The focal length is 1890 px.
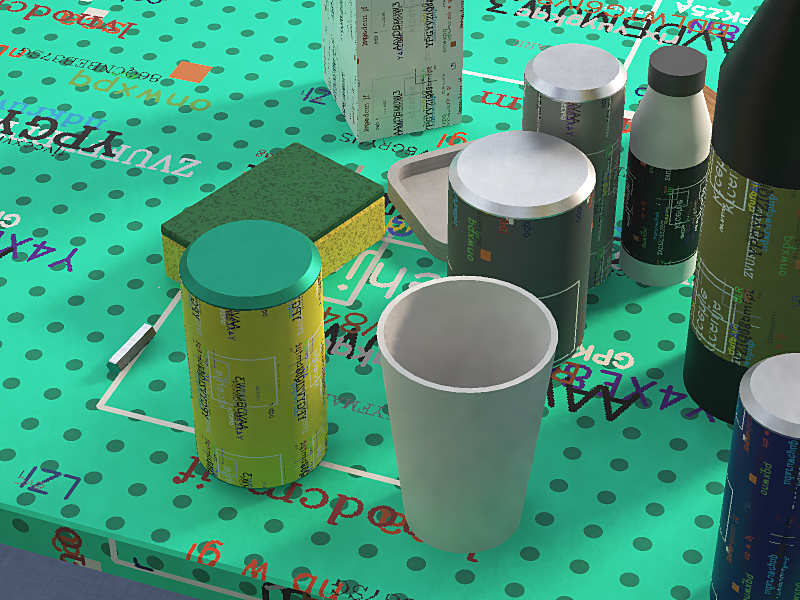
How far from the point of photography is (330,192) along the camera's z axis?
3.478 ft

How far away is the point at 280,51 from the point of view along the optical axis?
48.95 inches

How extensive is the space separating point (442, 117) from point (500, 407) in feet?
1.244

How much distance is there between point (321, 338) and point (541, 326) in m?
0.108

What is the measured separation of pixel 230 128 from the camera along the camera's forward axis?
1174 millimetres

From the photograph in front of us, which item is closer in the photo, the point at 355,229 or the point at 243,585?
the point at 243,585

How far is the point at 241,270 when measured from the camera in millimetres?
867

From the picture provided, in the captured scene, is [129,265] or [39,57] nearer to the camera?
[129,265]

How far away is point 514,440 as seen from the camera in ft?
2.780

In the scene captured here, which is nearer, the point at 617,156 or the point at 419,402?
the point at 419,402

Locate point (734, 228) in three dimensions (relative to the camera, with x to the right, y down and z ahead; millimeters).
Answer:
(158, -34, 894)

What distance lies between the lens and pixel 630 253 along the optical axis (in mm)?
1047

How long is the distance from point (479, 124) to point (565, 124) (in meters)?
0.210

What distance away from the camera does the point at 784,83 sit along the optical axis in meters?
0.841

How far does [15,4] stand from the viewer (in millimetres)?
1292

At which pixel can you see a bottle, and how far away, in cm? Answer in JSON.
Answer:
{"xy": [666, 170], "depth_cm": 100.1}

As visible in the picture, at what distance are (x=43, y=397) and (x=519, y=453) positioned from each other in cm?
27.0

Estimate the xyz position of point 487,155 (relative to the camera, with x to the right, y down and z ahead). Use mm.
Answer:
(44, -73, 958)
